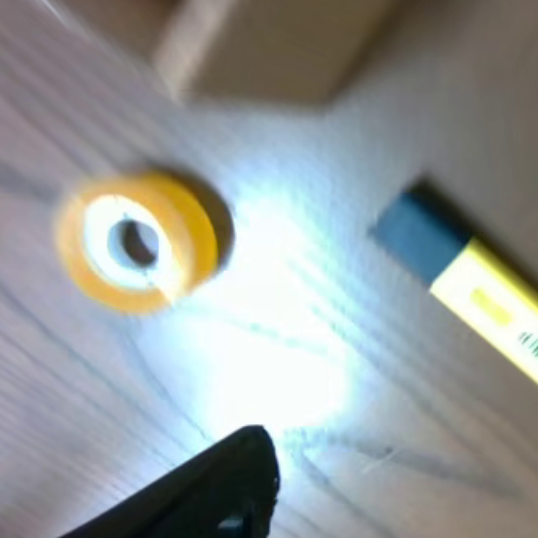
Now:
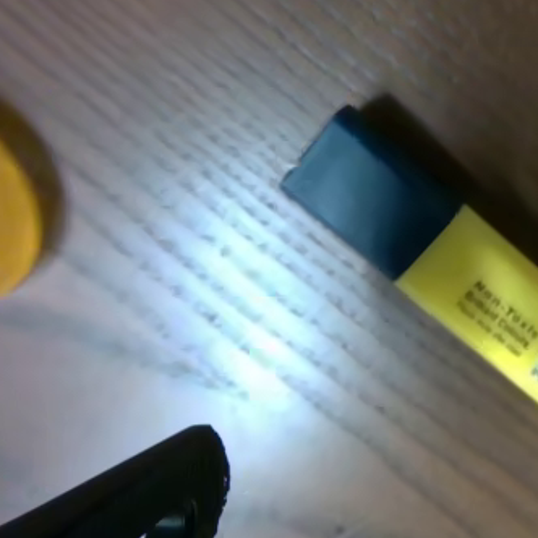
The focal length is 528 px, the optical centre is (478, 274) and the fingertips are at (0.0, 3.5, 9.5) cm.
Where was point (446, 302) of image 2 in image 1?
[458, 300]
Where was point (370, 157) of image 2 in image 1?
[421, 218]
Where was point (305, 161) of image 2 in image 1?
[382, 221]
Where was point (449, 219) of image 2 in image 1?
[462, 249]
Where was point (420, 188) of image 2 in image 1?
[447, 234]
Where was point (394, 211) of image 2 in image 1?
[431, 247]
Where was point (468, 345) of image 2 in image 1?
[471, 326]
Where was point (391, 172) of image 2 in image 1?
[432, 226]
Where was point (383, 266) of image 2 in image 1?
[422, 279]
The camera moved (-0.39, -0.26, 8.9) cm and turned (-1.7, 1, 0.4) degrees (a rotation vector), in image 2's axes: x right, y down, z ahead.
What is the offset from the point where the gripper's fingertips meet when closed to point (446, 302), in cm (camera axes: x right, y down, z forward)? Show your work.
In image 1: (458, 300)
Lens distortion: small
Without the rotation = (458, 300) rotated by (1.7, -1, -0.4) degrees = (449, 284)
Disparity in y = 284 - 302 = -18 px
Pixels from centre = 284 - 274 = 10 px
Depth = (focal length * move down - pixels from centre * move ahead) / disparity = (528 * (-0.26) - 10 * 8.9) / (-18) = (-137.28 - 89) / (-18) = -226.28 / (-18) = 12.6 cm
Right of the camera = (x - centre x) * depth / focal length = (446 - 478) * 12.6 / 528 = -0.8 cm
Down from the camera = (y - centre y) * depth / focal length = (302 - 274) * 12.6 / 528 = 0.7 cm
From the fingertips = (right, down, depth) - fingertips = (-0.8, 0.7, 12.6) - (0.0, 3.5, 9.5) = (-0.8, -2.8, 3.1) cm
Between the fingers? no
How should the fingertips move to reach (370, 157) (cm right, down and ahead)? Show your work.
In image 1: (421, 218)
Lens distortion: small
Without the rotation = (421, 218) rotated by (1.7, -1, -0.4) degrees = (411, 202)
Disparity in y = 202 - 157 = 45 px
Pixels from centre = 202 - 274 = -72 px
Depth = (focal length * move down - pixels from centre * move ahead) / disparity = (528 * (-0.26) - (-72) * 8.9) / 45 = (-137.28 - (-640.8)) / 45 = 503.52 / 45 = 11.2 cm
Right of the camera = (x - centre x) * depth / focal length = (370 - 478) * 11.2 / 528 = -2.3 cm
Down from the camera = (y - centre y) * depth / focal length = (157 - 274) * 11.2 / 528 = -2.5 cm
From the fingertips = (right, down, depth) - fingertips = (-2.3, -2.5, 11.2) - (0.0, 3.5, 9.5) = (-2.3, -6.0, 1.7) cm
Between the fingers? no
